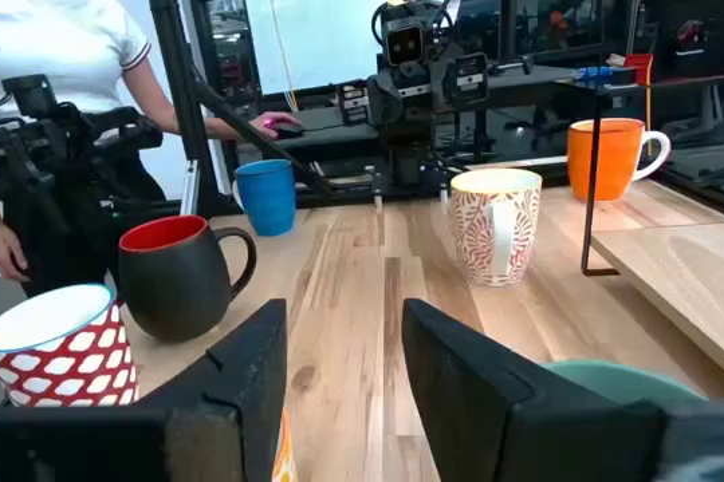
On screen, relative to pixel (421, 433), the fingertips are higher.
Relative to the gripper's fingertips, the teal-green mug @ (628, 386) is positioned 12.9 cm right, 7.1 cm down and 6.1 cm forward.
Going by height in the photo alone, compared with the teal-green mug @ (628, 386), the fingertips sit higher.
